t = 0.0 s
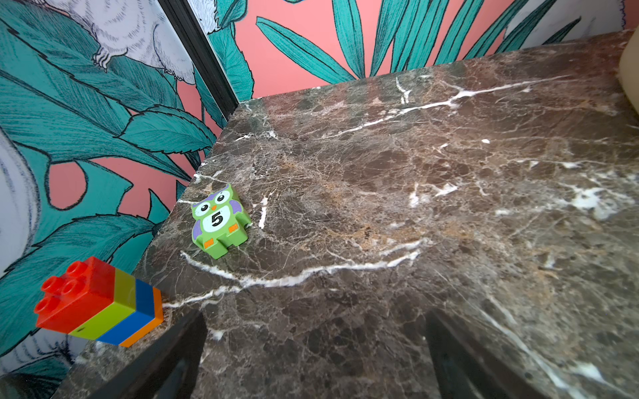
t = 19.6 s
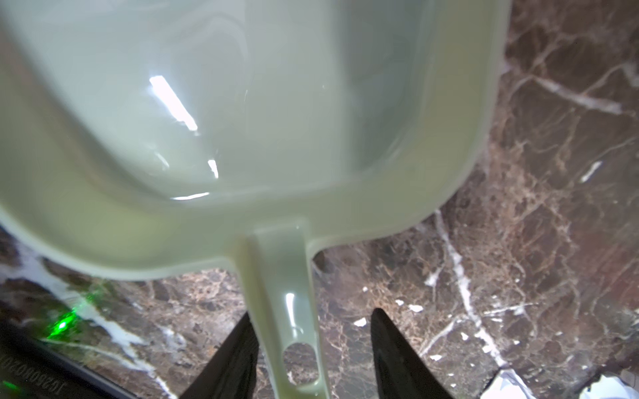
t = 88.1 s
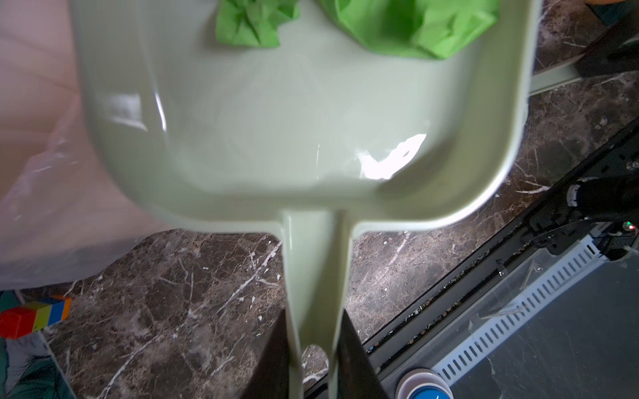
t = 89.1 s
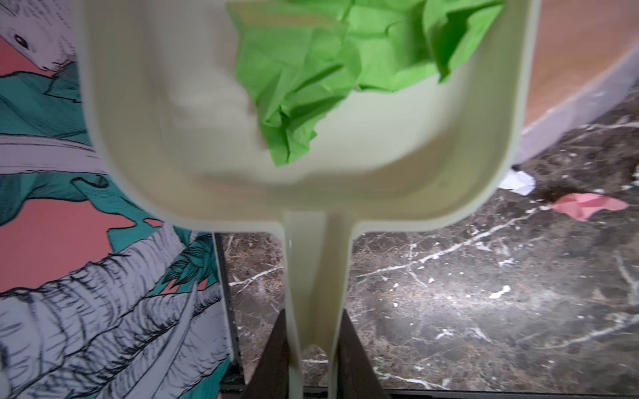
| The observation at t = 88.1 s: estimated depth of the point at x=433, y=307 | 37.2 cm. |
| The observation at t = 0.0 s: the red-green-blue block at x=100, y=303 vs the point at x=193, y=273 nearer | The red-green-blue block at x=100, y=303. |
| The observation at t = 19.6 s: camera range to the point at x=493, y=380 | 16.7 cm. |
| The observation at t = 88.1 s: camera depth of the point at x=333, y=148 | 7.8 cm. |
